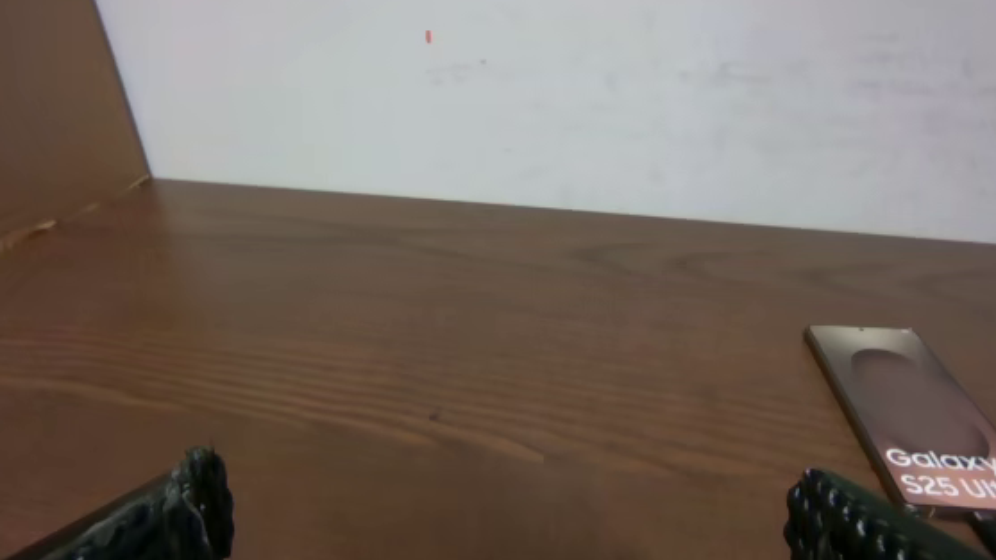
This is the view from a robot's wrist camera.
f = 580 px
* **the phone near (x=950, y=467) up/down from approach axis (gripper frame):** 15 centimeters down
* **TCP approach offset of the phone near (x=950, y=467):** 17 centimeters
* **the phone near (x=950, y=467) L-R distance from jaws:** 23 centimeters right
